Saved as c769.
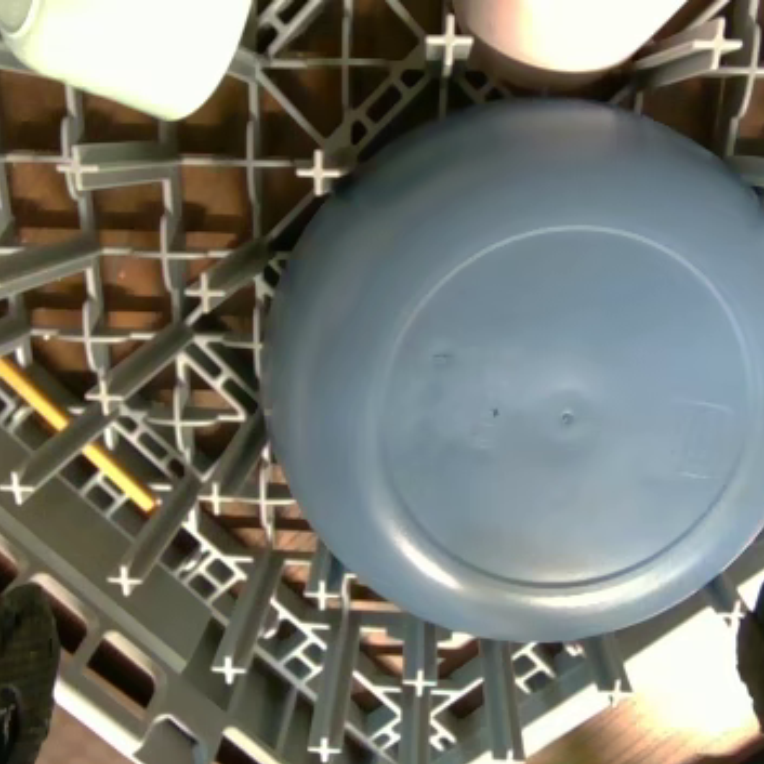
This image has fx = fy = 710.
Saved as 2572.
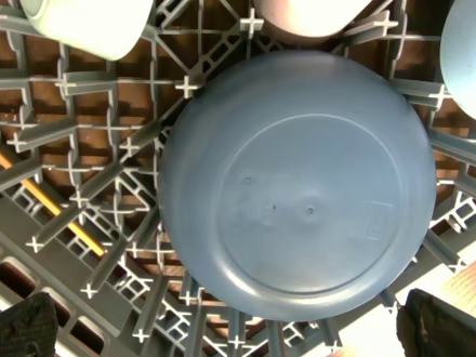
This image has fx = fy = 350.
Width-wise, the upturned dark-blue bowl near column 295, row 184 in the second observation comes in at 178 millimeters.
